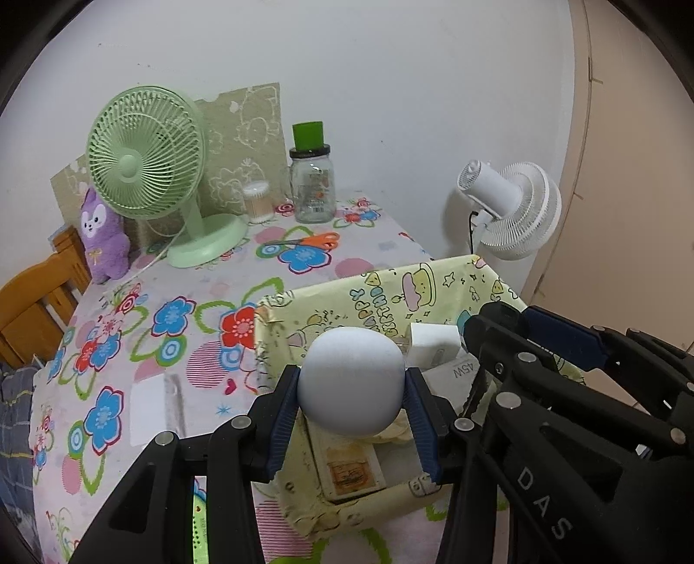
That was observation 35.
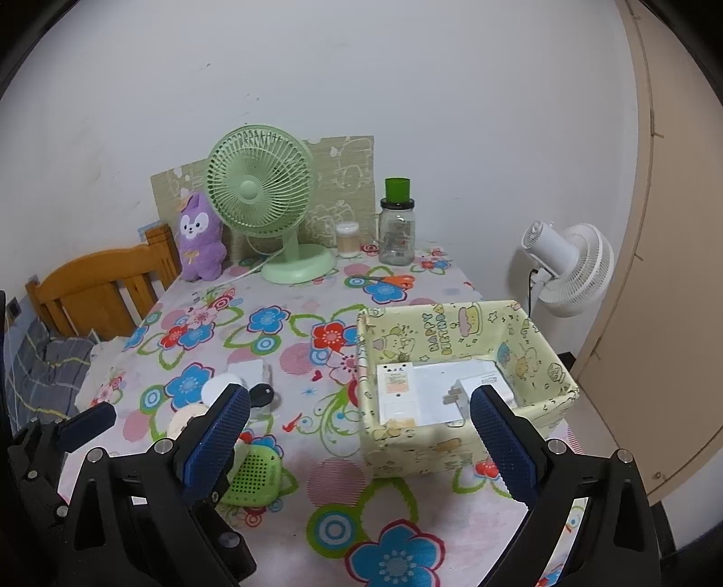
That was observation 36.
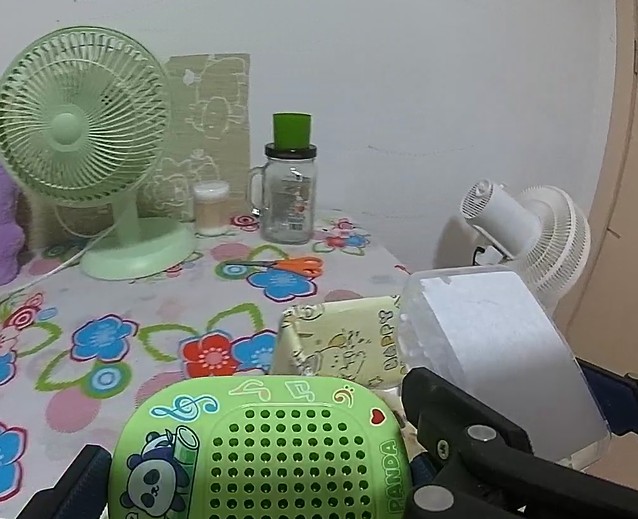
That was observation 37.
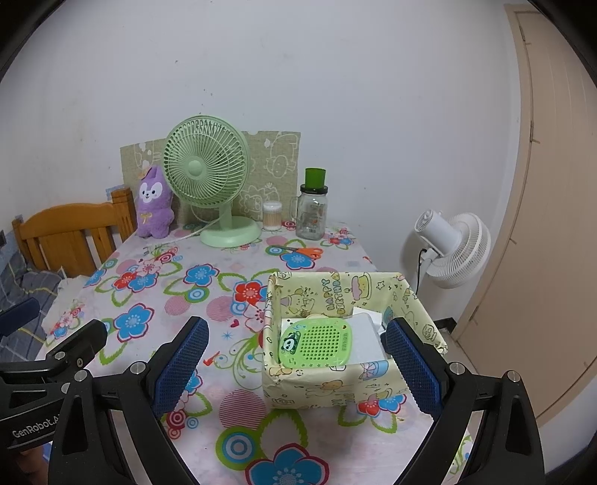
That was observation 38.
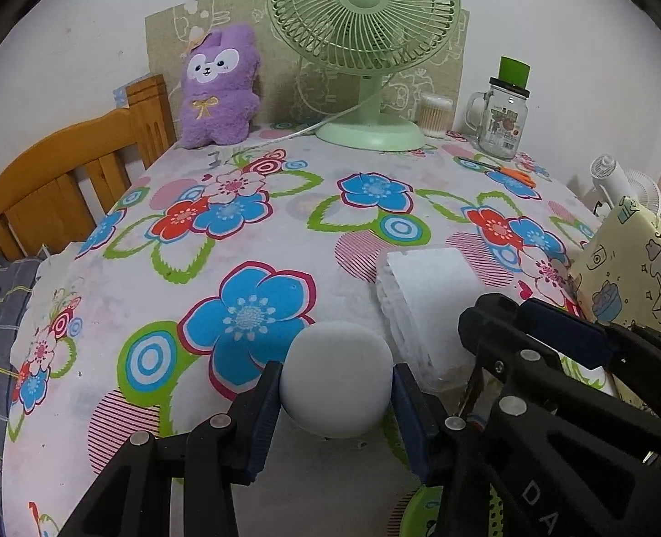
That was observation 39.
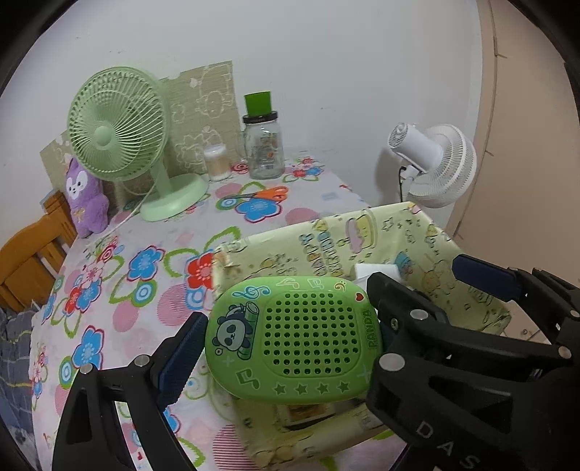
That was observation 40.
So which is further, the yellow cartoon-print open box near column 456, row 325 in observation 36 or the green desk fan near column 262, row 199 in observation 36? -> green desk fan
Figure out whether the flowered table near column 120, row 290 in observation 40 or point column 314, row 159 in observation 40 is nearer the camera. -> flowered table near column 120, row 290 in observation 40
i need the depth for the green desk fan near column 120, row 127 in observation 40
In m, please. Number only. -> 0.218
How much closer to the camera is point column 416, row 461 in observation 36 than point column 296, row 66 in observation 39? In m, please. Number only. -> 0.203
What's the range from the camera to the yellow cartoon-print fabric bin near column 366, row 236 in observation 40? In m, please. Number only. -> 0.204
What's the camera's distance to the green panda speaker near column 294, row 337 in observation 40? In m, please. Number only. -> 0.103
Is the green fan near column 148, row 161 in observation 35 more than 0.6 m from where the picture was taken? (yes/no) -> No.
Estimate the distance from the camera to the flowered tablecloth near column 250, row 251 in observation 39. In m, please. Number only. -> 0.200
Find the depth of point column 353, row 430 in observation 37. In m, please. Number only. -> 0.109
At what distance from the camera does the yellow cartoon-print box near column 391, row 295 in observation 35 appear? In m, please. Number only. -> 0.216
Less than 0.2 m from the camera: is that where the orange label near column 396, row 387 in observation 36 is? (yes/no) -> No.
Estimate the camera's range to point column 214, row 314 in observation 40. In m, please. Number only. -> 0.110
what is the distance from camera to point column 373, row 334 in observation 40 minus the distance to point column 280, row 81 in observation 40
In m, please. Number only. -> -0.333
